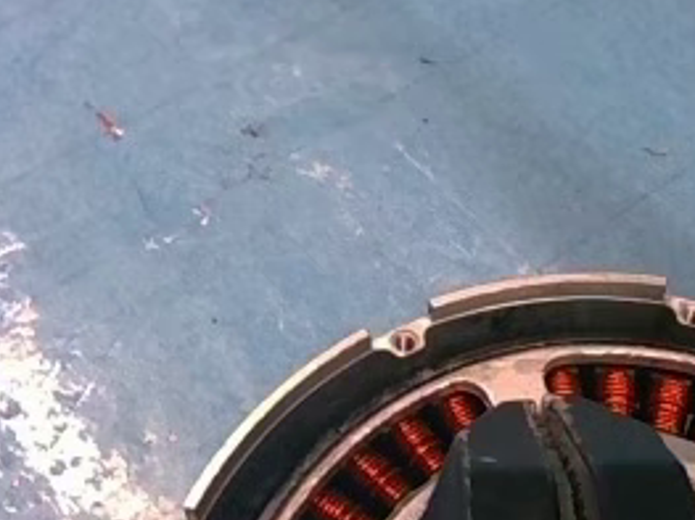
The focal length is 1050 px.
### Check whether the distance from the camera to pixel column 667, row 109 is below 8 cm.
no

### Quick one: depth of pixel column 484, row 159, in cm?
18.7

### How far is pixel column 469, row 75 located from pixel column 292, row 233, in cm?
5.0

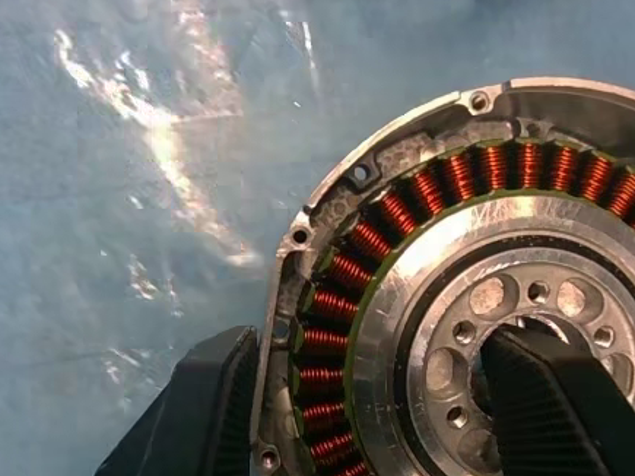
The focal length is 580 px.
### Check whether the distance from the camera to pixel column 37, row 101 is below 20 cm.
yes

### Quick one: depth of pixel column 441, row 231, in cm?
10.5

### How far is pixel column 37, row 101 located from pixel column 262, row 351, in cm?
7.3

